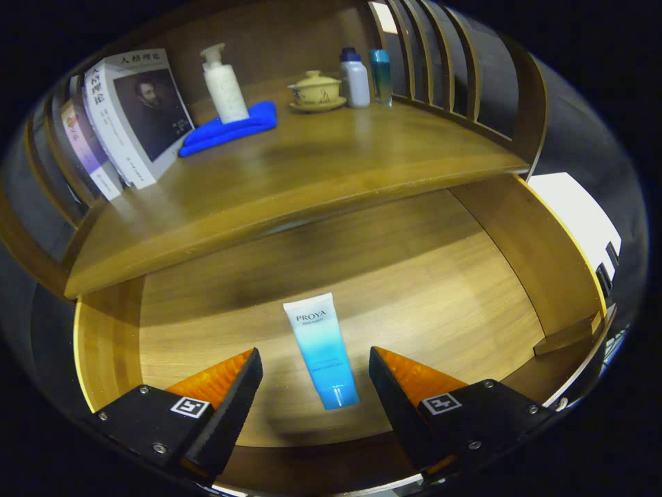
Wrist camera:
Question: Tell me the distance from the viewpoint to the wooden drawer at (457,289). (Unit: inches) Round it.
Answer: 8 inches

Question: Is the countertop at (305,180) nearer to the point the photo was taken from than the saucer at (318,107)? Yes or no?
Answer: Yes

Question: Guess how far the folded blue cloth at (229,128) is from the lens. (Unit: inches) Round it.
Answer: 9 inches

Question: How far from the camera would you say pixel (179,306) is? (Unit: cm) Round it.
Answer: 21 centimeters

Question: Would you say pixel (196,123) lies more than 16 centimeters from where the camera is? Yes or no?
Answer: Yes

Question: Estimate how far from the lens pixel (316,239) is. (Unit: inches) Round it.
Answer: 11 inches

